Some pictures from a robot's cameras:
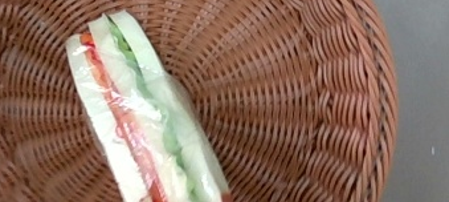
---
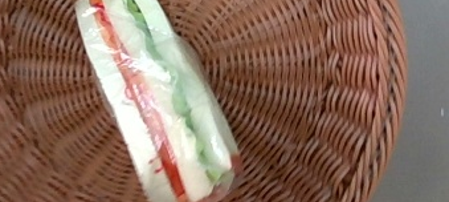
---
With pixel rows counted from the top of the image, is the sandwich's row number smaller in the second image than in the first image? yes
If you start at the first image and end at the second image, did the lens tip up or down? down
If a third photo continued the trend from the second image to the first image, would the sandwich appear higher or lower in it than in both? lower
